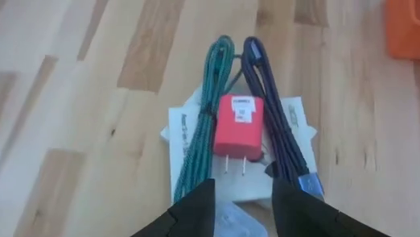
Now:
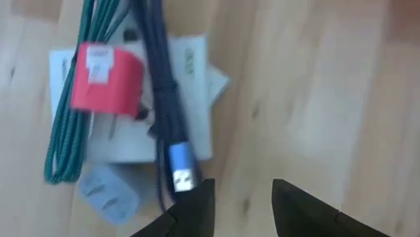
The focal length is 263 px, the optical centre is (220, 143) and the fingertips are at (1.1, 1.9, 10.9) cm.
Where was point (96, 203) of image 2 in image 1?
out of view
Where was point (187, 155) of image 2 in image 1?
[312, 185]
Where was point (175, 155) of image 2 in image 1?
[302, 185]
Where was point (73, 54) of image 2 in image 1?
[201, 107]
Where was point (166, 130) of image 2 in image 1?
[295, 162]
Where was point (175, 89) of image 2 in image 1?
[291, 133]
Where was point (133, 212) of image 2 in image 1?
out of view
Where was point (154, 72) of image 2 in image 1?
[274, 120]
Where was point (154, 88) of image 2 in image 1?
[270, 134]
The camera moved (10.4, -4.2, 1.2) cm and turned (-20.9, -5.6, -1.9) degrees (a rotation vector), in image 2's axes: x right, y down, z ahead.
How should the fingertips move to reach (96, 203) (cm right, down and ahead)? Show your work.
Match in image 1: out of view, so can't triangulate
Depth by eye ≈ 17.7 cm
Right of the camera = (x - centre x) × depth / focal length = (96 - 220) × 17.7 / 263 = -8.3 cm
Down from the camera = (y - centre y) × depth / focal length = (203 - 143) × 17.7 / 263 = 4.0 cm
From the fingertips = (right, down, depth) - fingertips = (-8.3, 4.0, 17.7) - (1.1, 1.9, 10.9) = (-9.4, 2.1, 6.8) cm
Would the fingertips close on that exact spot? no
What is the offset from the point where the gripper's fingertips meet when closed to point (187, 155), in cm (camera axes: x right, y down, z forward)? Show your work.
Match in image 1: (312, 185)
Lens distortion: small
Corrected for the turn = (312, 185) rotated by (20.9, 5.6, 1.9) degrees = (343, 91)
Disparity in x = 343 - 187 = 156 px
Pixels from centre = 343 - 220 = 123 px
Depth = (focal length × move right - pixels from centre × move ahead) / disparity = (263 × 10.4 - 123 × 1.2) / 156 = (2735.2 - 147.6) / 156 = 2587.6 / 156 = 16.6 cm
Right of the camera = (x - centre x) × depth / focal length = (187 - 220) × 16.6 / 263 = -2.1 cm
Down from the camera = (y - centre y) × depth / focal length = (155 - 143) × 16.6 / 263 = 0.8 cm
From the fingertips = (right, down, depth) - fingertips = (-2.1, 0.8, 16.6) - (1.1, 1.9, 10.9) = (-3.2, -1.1, 5.7) cm
Would the fingertips close on that exact spot? no
